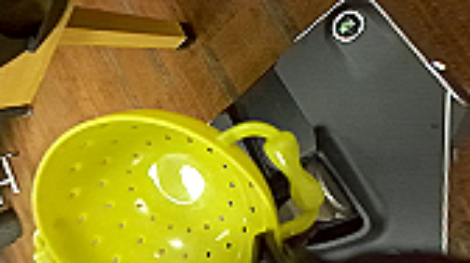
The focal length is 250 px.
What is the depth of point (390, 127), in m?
0.461
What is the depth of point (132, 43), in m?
0.857
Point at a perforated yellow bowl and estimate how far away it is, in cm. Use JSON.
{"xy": [146, 200], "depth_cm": 15.9}
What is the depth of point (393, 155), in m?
0.461
